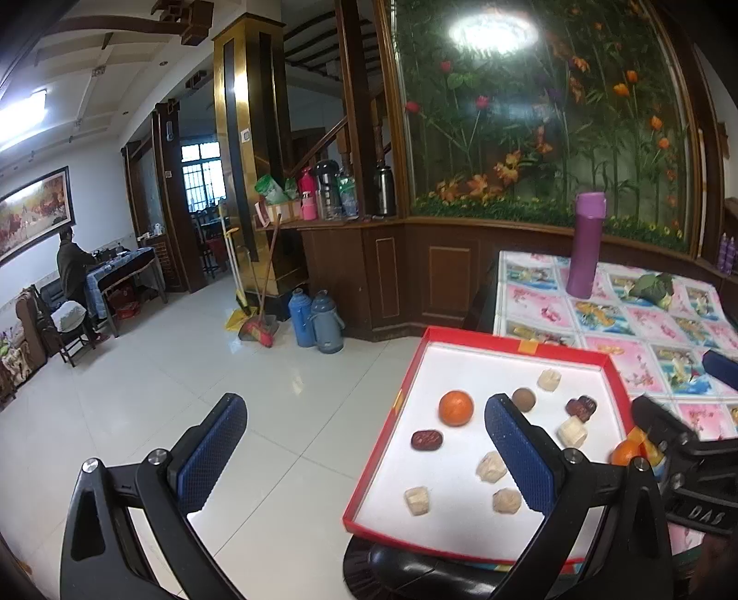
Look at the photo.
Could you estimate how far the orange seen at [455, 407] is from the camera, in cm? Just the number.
23.3
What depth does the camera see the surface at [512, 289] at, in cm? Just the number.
51.1
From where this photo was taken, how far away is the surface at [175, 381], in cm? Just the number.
154.7
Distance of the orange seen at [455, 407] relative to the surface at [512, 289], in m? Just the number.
0.373
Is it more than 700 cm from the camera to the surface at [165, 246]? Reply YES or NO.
NO
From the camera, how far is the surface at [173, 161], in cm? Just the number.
243.8
